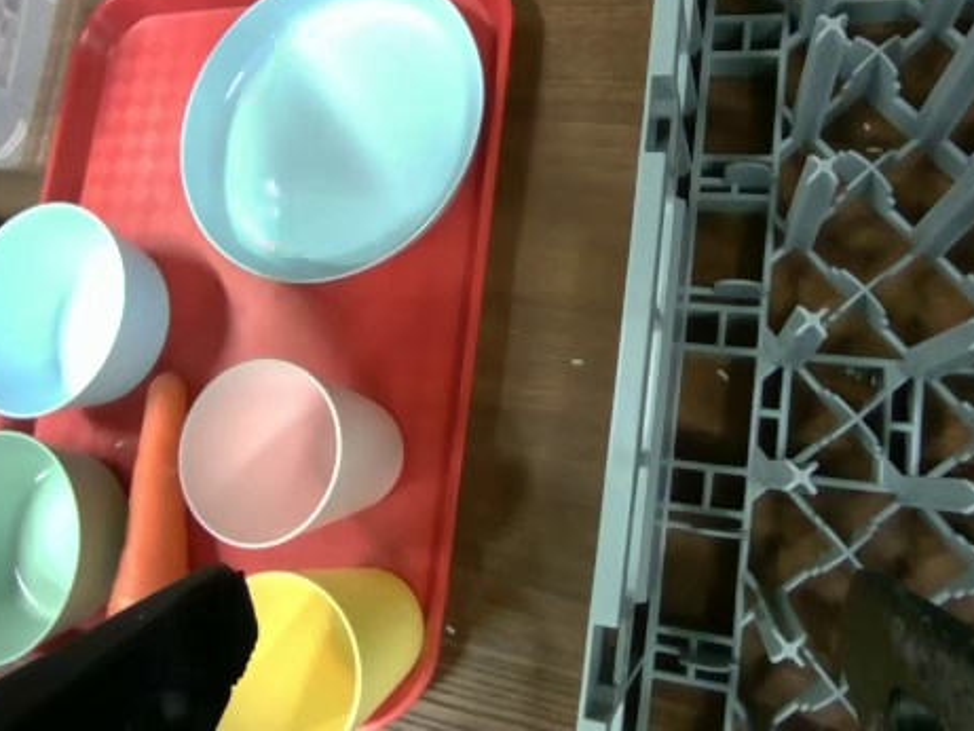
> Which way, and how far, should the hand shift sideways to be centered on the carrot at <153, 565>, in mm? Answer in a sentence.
The TCP must translate sideways to align with the carrot at <153, 565>, by 198mm left.
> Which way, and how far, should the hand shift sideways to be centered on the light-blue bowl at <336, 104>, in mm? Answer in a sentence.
The TCP must translate sideways to align with the light-blue bowl at <336, 104>, by 117mm left.
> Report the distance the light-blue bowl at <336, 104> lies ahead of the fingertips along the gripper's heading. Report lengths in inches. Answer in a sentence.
The remaining forward travel before the fingers are even with the light-blue bowl at <336, 104> is 13.4in.
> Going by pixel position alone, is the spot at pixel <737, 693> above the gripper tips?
No.
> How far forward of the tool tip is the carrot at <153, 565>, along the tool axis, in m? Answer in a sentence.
Looking down the gripper's axis, the fingertips are behind the carrot at <153, 565> by 0.198m.
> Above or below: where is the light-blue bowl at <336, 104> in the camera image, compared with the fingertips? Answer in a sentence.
In the camera image, the light-blue bowl at <336, 104> is above the fingertips.
